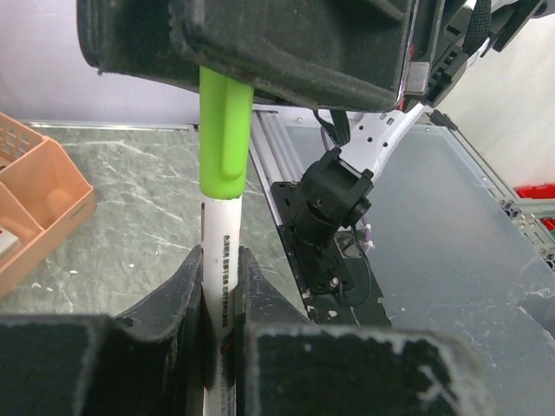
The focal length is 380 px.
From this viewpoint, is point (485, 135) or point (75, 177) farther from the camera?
point (485, 135)

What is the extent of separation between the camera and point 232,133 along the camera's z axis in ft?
0.25

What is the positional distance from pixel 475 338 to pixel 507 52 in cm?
85.1

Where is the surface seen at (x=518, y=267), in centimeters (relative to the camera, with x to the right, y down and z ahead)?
(41.5, 10.3, 68.7)

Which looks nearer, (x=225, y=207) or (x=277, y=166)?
(x=225, y=207)

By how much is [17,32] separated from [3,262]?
1.067 ft

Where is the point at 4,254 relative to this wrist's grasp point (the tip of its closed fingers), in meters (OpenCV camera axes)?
(-0.267, 0.031, 0.218)

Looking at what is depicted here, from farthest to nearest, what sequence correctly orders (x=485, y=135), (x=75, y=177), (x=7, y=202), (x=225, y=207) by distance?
(x=485, y=135) > (x=75, y=177) > (x=7, y=202) > (x=225, y=207)

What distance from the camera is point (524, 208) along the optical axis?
31.04 inches

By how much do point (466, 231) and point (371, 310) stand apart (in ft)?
0.98

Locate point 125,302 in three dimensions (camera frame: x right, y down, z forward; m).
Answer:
(-0.176, 0.110, 0.416)

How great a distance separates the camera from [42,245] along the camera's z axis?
1.304ft

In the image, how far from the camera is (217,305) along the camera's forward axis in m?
0.10

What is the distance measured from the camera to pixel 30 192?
0.42m

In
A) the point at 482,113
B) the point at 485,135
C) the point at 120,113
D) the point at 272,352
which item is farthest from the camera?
the point at 485,135

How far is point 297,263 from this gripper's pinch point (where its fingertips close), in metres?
0.39

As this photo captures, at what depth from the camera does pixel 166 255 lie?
1.554ft

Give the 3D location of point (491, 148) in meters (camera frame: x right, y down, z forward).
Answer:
(0.738, -0.206, 1.371)

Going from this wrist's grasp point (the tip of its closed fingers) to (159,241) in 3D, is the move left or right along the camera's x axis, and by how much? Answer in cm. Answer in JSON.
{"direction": "left", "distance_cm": 13.6}

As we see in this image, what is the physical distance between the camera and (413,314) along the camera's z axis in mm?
543

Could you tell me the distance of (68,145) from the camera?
20.98 inches

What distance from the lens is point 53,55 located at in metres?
0.52

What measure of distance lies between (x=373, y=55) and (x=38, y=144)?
431mm

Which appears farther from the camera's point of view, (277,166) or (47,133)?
(277,166)

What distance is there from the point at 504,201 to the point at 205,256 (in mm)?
853

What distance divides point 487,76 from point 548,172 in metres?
0.72

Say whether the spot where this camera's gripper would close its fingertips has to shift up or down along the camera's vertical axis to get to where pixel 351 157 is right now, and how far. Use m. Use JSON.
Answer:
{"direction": "up", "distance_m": 0.078}
